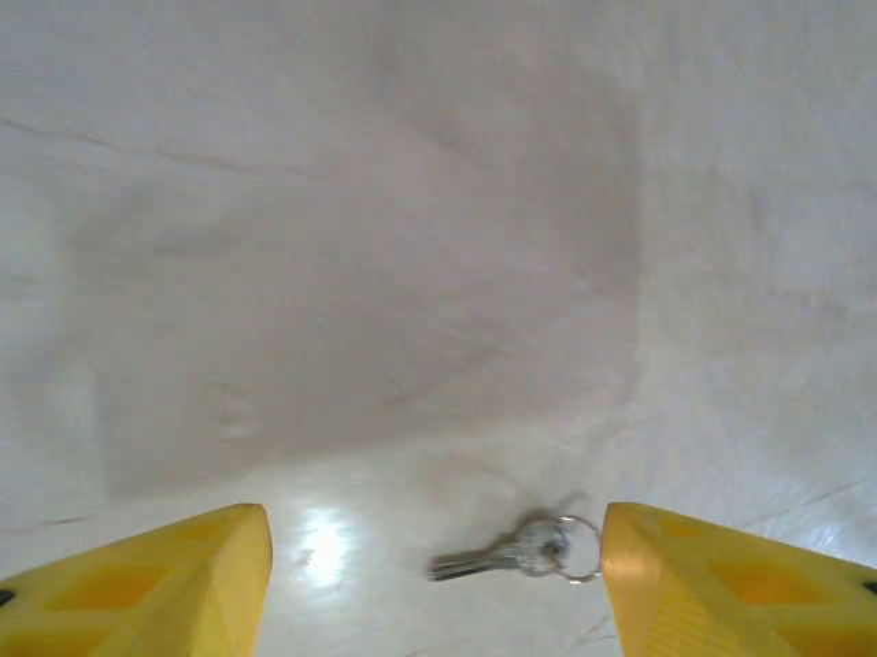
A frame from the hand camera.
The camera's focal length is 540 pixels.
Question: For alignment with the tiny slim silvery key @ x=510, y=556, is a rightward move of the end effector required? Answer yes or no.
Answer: Yes

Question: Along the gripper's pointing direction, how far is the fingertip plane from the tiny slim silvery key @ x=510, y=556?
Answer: 25 mm

